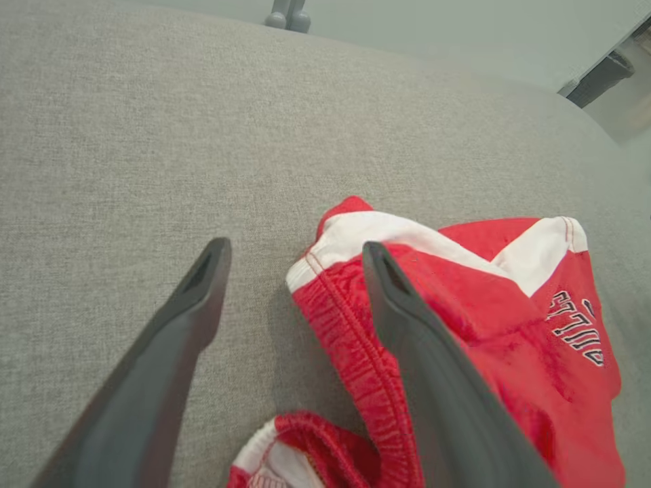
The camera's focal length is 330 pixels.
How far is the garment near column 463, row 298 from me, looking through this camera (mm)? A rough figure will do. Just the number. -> 166
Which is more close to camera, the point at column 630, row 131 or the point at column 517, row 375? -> point at column 517, row 375
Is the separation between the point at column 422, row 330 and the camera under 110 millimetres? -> yes
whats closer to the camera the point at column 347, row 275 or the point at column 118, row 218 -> point at column 347, row 275
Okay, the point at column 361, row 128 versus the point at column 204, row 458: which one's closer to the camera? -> point at column 204, row 458
